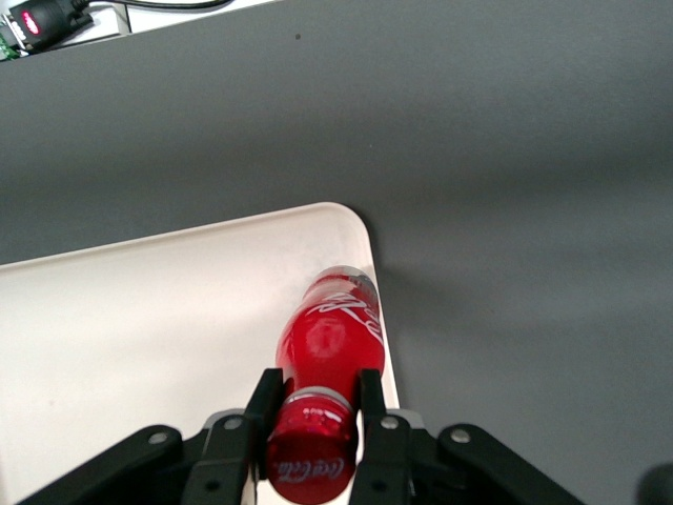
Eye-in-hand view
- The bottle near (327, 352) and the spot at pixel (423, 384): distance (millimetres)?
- About 204 mm apart.
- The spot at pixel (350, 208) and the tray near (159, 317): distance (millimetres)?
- About 188 mm apart.
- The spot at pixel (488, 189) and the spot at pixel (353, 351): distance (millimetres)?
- About 219 mm apart.
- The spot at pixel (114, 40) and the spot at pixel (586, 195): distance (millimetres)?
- About 413 mm apart.
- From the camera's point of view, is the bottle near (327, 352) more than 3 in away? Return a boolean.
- True
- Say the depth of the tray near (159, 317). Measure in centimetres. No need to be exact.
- That's 35 cm.
